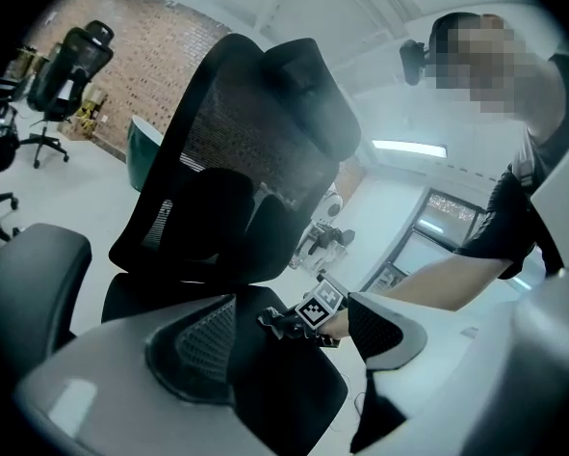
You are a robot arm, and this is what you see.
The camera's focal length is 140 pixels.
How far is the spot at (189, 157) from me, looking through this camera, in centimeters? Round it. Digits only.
22
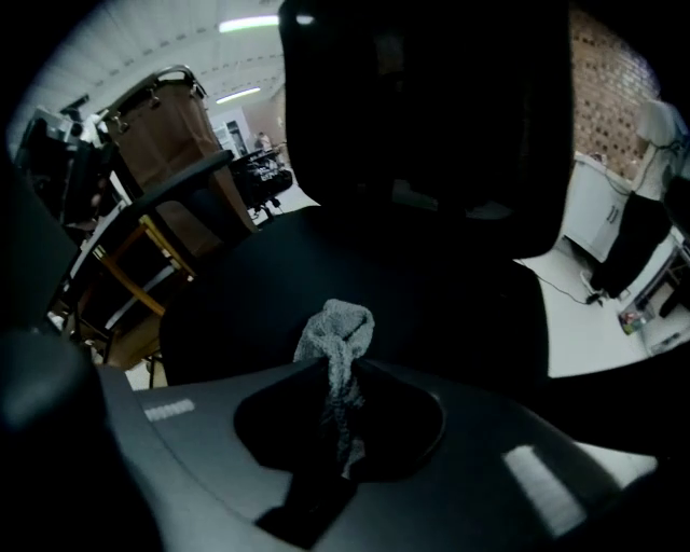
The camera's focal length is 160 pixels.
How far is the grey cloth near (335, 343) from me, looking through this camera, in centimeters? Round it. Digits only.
10
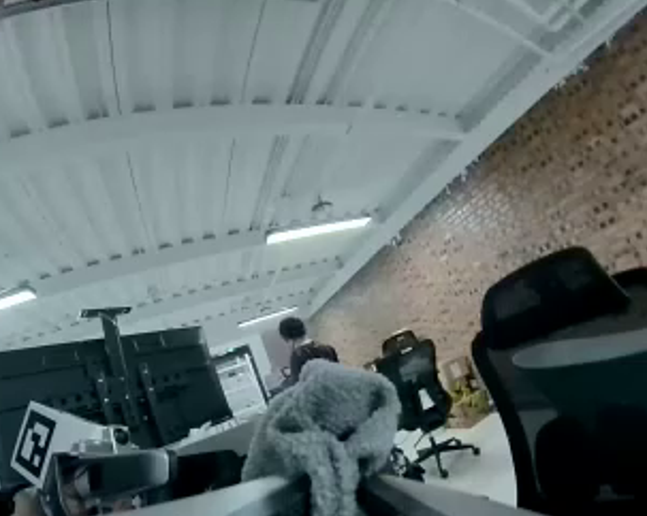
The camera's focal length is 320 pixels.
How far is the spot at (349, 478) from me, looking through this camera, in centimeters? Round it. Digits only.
9
